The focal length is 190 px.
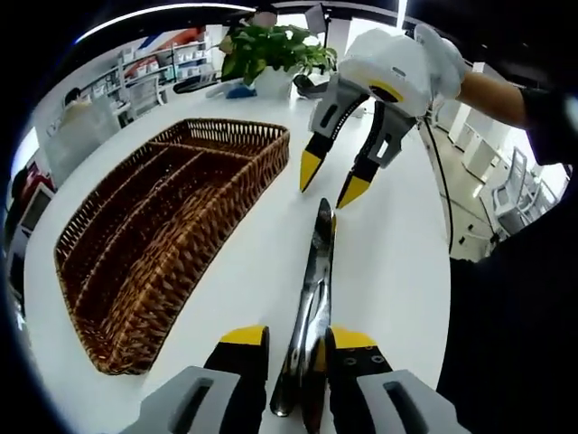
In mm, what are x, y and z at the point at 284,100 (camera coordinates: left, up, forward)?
(50, 441, 519)

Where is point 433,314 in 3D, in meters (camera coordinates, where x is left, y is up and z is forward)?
(-0.138, -0.082, 0.148)

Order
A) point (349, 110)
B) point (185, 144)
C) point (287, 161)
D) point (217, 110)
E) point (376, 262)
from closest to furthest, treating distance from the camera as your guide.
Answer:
point (349, 110) → point (376, 262) → point (287, 161) → point (185, 144) → point (217, 110)

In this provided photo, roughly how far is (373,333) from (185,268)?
0.544 feet

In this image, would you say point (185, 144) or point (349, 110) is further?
point (185, 144)

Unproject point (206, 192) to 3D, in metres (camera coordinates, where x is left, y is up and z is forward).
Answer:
(0.117, 0.053, 0.216)

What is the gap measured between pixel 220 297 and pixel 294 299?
64 millimetres

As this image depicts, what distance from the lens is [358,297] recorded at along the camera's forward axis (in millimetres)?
159

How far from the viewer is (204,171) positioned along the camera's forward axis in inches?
8.69

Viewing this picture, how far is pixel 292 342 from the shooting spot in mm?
130

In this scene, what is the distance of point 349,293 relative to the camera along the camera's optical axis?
160mm

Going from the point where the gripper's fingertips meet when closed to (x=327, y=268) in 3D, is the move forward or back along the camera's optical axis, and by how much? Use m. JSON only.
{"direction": "forward", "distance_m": 0.046}

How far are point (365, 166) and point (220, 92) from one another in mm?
793

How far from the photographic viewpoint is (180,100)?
0.636 metres

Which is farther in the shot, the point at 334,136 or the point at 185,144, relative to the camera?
the point at 185,144

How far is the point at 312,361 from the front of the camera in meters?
0.121

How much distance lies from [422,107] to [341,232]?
0.480 ft

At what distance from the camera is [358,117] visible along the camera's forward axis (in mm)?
467

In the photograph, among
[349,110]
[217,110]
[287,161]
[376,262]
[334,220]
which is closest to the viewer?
[349,110]

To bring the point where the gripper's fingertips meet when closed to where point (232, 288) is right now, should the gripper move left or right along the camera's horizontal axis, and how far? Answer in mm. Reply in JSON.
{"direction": "left", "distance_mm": 55}

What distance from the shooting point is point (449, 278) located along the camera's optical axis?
17.3cm

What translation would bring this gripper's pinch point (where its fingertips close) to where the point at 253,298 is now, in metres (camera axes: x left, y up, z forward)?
(0.036, -0.004, 0.027)

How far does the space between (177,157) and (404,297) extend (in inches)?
13.63

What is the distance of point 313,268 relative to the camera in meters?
0.170

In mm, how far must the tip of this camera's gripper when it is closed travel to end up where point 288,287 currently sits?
36

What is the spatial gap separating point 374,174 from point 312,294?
134mm

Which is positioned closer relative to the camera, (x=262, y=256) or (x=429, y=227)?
(x=262, y=256)
